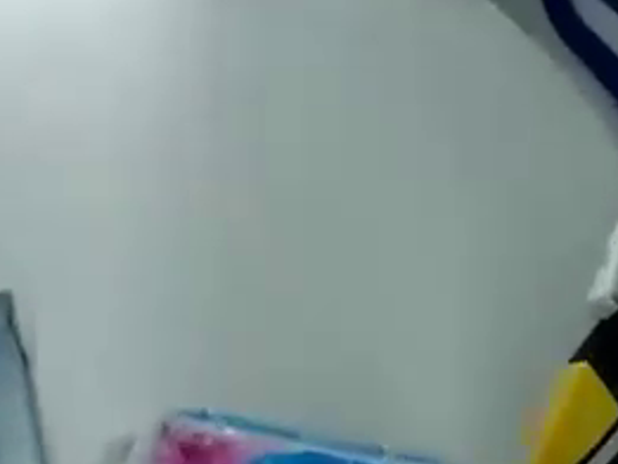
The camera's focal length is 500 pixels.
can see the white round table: Yes
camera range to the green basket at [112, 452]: Not in this picture
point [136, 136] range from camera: 27.6 centimeters
